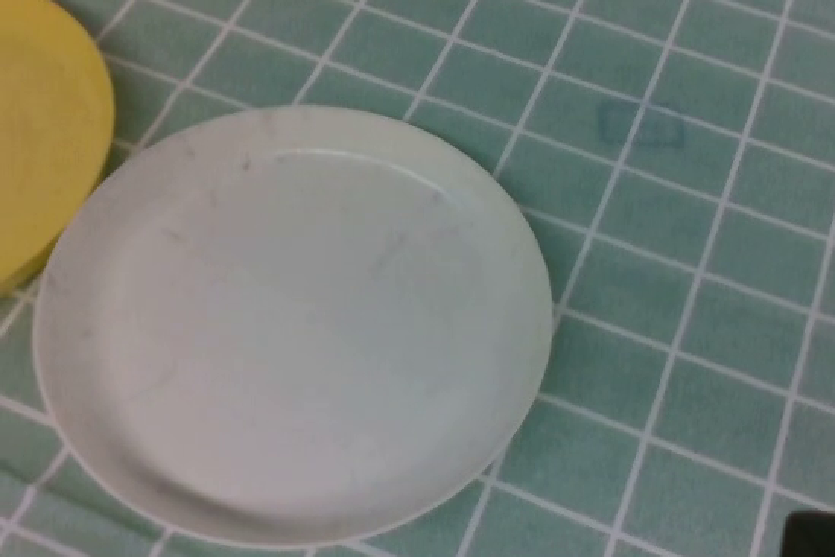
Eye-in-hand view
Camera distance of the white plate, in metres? I'd estimate 0.363 m.
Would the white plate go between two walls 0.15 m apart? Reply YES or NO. NO.
